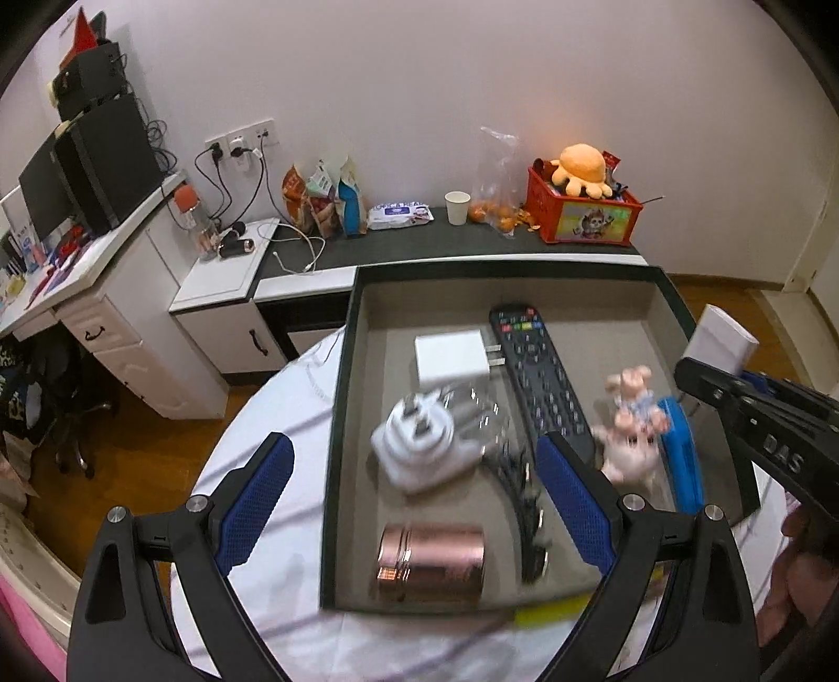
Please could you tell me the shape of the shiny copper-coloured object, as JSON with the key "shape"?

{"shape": "cylinder"}

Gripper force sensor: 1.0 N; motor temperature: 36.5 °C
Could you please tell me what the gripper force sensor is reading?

It reads 1.0 N.

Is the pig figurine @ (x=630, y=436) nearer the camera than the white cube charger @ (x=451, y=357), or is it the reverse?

the pig figurine

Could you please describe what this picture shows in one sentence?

A gripper is positioned over a grey, dark-rimmed box of small household items on a white-covered table, with a desk, cabinets and a cluttered low counter along the wall behind.

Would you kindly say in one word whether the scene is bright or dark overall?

Bright

